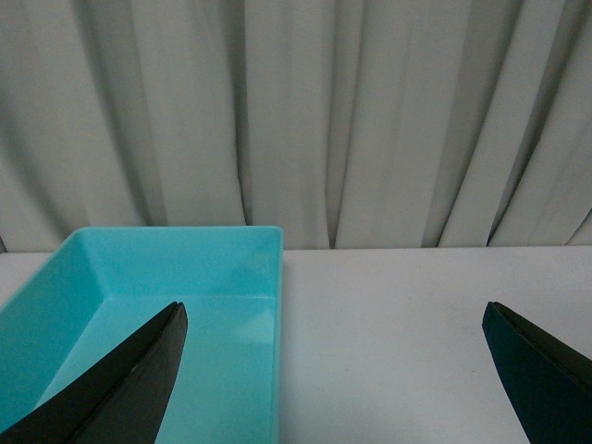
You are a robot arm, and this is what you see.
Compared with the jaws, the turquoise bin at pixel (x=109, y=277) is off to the left.
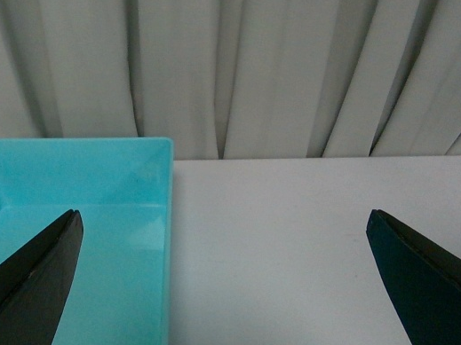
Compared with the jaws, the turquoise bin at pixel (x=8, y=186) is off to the left.
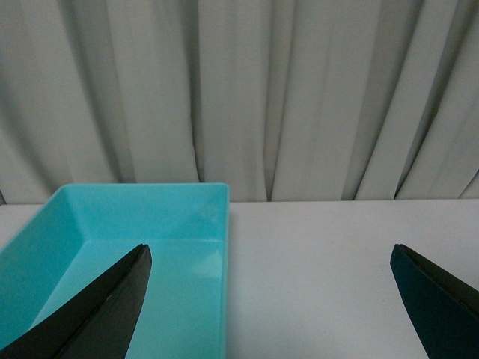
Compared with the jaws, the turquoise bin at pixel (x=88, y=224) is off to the left.
